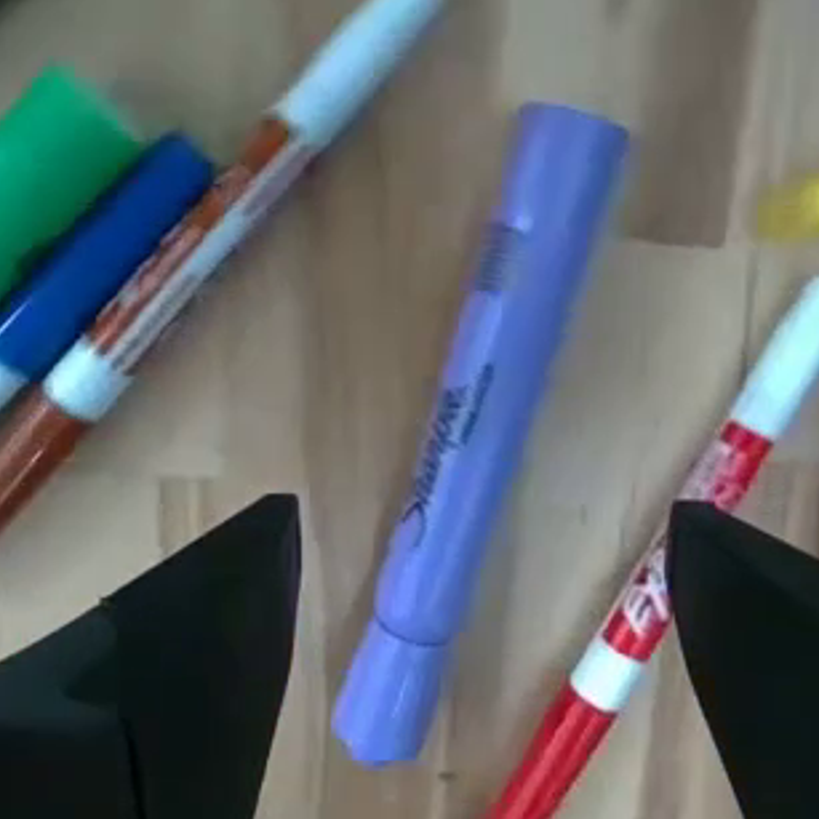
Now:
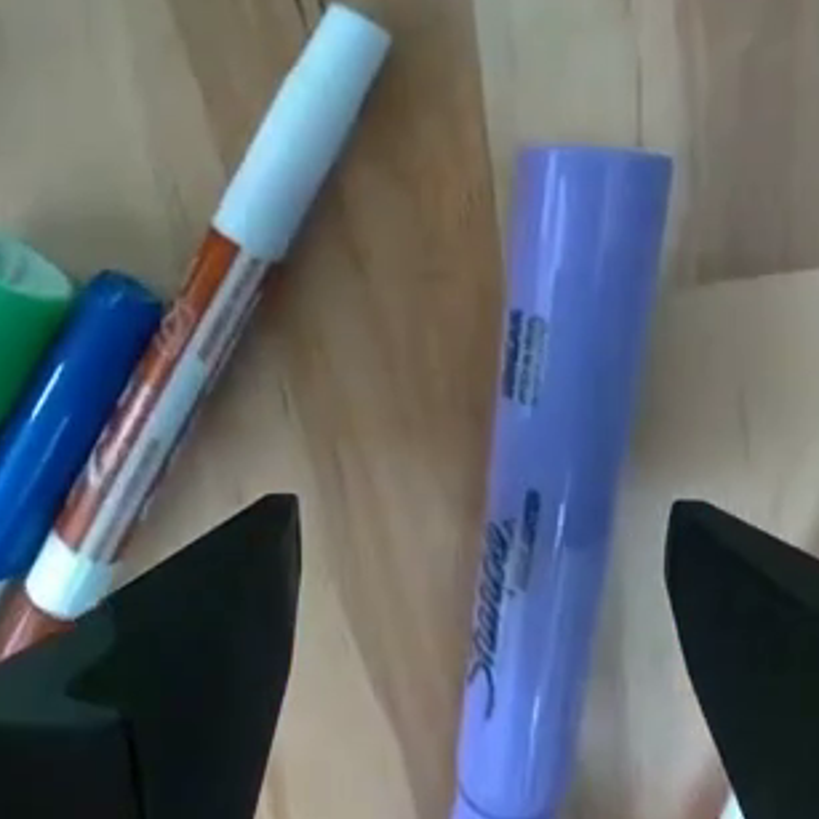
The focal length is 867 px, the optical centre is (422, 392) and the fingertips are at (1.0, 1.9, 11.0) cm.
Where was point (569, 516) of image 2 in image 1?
[510, 390]
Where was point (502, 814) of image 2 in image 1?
[407, 635]
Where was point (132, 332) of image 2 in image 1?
[187, 183]
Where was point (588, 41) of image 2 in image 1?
[585, 37]
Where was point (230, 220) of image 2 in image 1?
[289, 111]
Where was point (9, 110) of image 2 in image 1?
out of view
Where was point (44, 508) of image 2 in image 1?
[79, 316]
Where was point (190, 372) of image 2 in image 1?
[232, 224]
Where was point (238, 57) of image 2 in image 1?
out of view
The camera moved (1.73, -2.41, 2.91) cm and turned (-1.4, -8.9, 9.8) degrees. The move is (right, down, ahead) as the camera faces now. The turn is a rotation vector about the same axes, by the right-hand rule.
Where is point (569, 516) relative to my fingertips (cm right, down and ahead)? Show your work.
Match in image 1: (510, 390)
Lens distortion: small
Without the rotation = (510, 390) rotated by (1.4, 8.9, -9.8) degrees = (645, 341)
Disparity in y = 341 - 516 = -175 px
Pixels from centre = 341 - 392 = -51 px
Depth = (focal length * move down - pixels from centre * move ahead) / disparity = (867 * (-2.41) - (-51) * 2.91) / (-175) = (-2089.47 - (-148.41)) / (-175) = -1941.06 / (-175) = 11.1 cm
Right of the camera = (x - centre x) * depth / focal length = (569 - 422) * 11.1 / 867 = 1.9 cm
Down from the camera = (y - centre y) * depth / focal length = (516 - 392) * 11.1 / 867 = 1.6 cm
From the fingertips = (right, down, depth) - fingertips = (1.9, 1.6, 11.1) - (1.0, 1.9, 11.0) = (0.9, -0.3, 0.1) cm
Would closing now pinch that exact spot? yes
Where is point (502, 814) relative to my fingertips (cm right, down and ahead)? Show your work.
Match in image 1: (407, 635)
Lens distortion: small
Without the rotation = (407, 635) rotated by (1.4, 8.9, -9.8) degrees = (582, 603)
Disparity in y = 603 - 814 = -211 px
Pixels from centre = 603 - 392 = 211 px
Depth = (focal length * move down - pixels from centre * move ahead) / disparity = (867 * (-2.41) - 211 * 2.91) / (-211) = (-2089.47 - 614.01) / (-211) = -2703.48 / (-211) = 12.8 cm
Right of the camera = (x - centre x) * depth / focal length = (502 - 422) * 12.8 / 867 = 1.2 cm
Down from the camera = (y - centre y) * depth / focal length = (814 - 392) * 12.8 / 867 = 6.2 cm
From the fingertips = (right, down, depth) - fingertips = (1.2, 6.2, 12.8) - (1.0, 1.9, 11.0) = (0.2, 4.3, 1.8) cm
Would closing now pinch that exact spot? no
